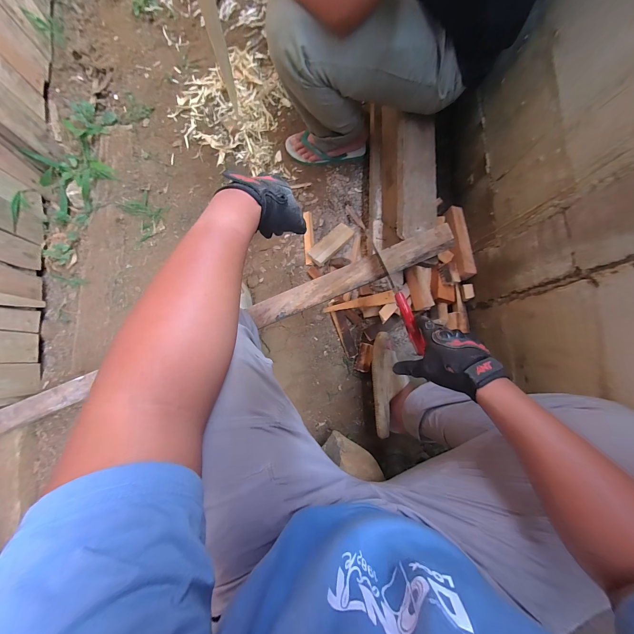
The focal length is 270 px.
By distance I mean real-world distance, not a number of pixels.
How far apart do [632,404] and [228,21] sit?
148.6cm

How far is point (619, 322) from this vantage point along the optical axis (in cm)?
42.9

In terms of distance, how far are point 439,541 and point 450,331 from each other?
289mm

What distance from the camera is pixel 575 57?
1.687ft

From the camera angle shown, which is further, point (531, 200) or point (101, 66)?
point (101, 66)

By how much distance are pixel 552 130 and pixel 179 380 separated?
815mm

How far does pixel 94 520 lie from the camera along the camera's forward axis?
0.495ft

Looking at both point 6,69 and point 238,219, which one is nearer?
point 238,219

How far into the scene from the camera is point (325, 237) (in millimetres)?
863

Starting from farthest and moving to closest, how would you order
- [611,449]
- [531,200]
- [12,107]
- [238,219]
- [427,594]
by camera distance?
1. [12,107]
2. [531,200]
3. [611,449]
4. [238,219]
5. [427,594]

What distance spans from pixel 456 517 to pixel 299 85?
0.819 meters

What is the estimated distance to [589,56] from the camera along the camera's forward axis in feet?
1.601

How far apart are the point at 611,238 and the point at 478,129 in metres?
0.546

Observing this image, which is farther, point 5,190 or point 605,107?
point 5,190

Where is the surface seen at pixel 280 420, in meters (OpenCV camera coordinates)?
(-0.048, 0.135, 0.350)

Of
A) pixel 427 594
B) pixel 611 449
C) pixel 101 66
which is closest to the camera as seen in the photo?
pixel 427 594

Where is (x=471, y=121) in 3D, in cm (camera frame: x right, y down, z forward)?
(46.6, -59.1, 80.8)

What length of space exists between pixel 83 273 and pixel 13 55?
2.316ft

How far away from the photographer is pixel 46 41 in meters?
0.943

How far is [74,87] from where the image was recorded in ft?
3.206

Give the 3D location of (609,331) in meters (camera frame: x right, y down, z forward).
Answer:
(0.484, 0.025, 0.442)

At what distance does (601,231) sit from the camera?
453mm

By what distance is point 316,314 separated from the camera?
0.858m
